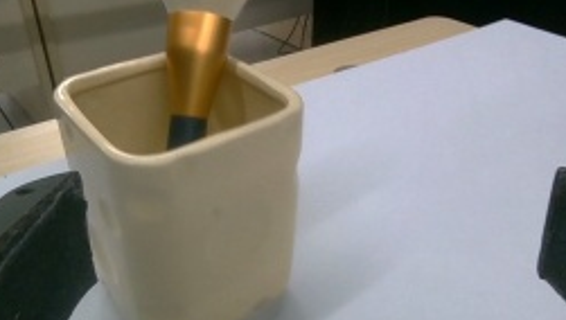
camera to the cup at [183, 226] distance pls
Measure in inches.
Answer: 6.8
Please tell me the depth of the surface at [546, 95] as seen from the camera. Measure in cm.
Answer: 45.7
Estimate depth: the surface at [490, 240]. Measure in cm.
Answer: 29.3
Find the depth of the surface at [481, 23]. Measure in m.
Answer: 1.228
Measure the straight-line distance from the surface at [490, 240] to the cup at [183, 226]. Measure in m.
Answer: 0.199
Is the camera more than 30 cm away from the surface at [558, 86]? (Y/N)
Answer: Y
